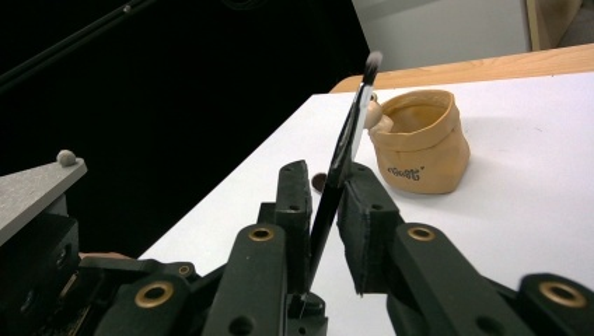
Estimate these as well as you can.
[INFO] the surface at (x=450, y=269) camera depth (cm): 6.1
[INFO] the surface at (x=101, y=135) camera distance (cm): 98.7
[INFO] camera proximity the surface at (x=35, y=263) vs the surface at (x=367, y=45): surface at (x=35, y=263)
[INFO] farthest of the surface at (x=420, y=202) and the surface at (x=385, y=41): surface at (x=385, y=41)
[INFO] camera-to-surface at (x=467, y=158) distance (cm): 28.0
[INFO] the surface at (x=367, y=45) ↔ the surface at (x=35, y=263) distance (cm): 167.2
